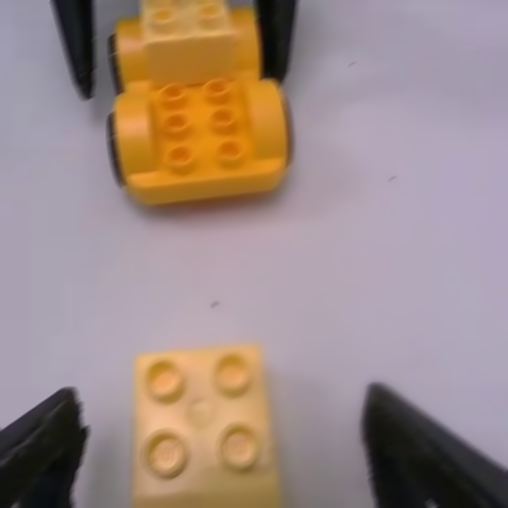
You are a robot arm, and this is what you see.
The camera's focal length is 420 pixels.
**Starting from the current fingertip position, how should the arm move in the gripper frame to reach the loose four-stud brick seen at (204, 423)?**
Left by 0.4 cm, down by 0.3 cm and back by 0.1 cm

